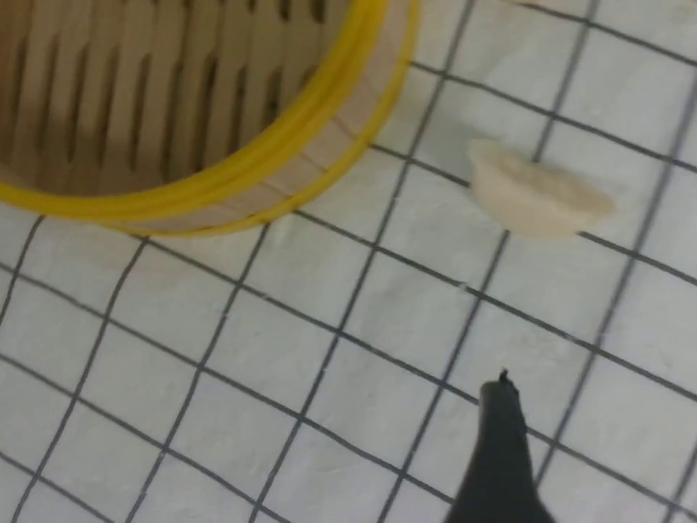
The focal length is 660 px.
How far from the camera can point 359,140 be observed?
0.266 metres

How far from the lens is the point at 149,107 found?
0.285 metres

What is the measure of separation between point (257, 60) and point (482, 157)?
101mm

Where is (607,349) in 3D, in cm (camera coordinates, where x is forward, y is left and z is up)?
(25.3, -10.1, -3.5)

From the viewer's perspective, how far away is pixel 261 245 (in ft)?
0.952

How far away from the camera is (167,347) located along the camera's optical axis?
29.6 cm

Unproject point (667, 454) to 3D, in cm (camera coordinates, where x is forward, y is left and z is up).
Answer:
(24.4, -12.1, -7.3)

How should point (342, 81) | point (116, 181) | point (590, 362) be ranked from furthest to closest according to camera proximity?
point (116, 181) → point (590, 362) → point (342, 81)

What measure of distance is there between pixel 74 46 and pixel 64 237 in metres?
0.084

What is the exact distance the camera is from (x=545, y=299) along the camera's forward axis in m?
0.260

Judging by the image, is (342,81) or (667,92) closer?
(342,81)

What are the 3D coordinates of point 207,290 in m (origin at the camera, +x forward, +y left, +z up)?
(0.294, 0.062, -0.013)

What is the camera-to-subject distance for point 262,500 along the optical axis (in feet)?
0.920

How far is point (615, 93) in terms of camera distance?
0.262 metres

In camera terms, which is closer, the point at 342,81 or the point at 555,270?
the point at 342,81

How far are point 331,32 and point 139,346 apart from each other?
0.160m

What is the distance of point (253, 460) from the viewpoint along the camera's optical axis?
283mm

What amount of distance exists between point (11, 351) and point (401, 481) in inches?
7.45

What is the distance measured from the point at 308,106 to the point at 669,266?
0.494 feet

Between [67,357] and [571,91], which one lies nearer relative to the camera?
[571,91]

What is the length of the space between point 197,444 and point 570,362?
16.1 centimetres

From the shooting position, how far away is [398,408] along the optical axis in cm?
27.0

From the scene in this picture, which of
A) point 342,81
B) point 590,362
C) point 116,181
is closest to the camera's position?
point 342,81
